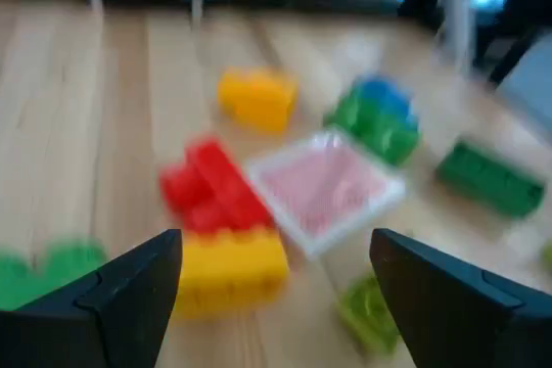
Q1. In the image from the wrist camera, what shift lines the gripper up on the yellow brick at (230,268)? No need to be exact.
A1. 19 mm to the left; 24 mm down

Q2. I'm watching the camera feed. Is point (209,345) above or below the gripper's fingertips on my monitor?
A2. Below

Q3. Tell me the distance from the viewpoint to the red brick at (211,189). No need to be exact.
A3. 168 mm

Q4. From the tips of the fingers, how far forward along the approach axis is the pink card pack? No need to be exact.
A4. 86 mm

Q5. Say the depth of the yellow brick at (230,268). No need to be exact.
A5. 139 mm

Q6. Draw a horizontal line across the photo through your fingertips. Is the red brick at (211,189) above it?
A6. Yes

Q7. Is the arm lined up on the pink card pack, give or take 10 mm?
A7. No

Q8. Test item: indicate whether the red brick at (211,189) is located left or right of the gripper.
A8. Left

